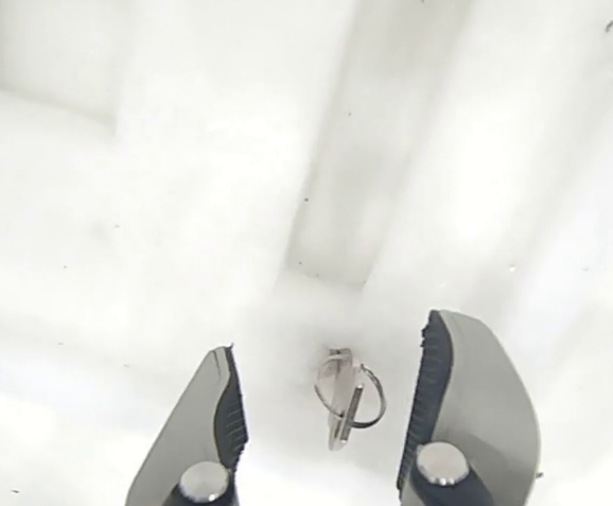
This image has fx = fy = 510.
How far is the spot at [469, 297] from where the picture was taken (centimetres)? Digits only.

14.6

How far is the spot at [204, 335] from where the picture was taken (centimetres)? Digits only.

16.6

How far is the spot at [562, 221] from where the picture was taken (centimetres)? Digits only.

13.5

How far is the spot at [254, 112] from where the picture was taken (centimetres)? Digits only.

14.0

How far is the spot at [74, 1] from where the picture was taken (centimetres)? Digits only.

14.0

